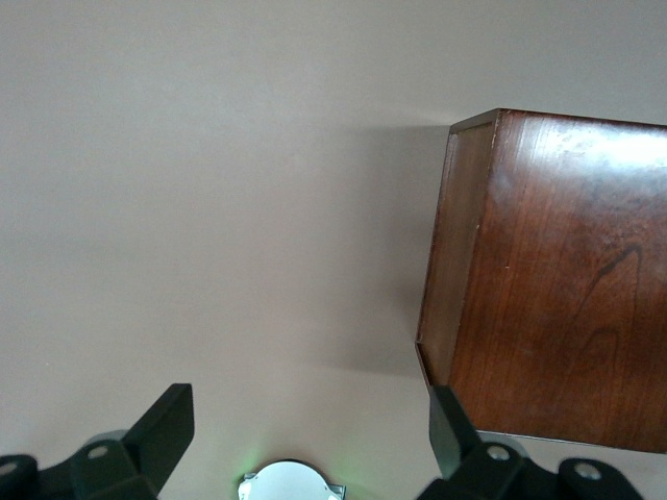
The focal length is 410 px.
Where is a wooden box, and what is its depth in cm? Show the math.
Pixel: (543, 323)
Opposite edges: (537, 435), (572, 116)
Size in pixels = √((572 - 537)² + (435 - 116)²) = 321 px
True size ≈ 33.9 cm
Distance = focal length · true size / size in pixels = 410 · 33.9 / 321 = 43.3 cm
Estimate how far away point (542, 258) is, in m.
0.40
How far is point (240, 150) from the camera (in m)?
0.60
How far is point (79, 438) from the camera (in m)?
0.74
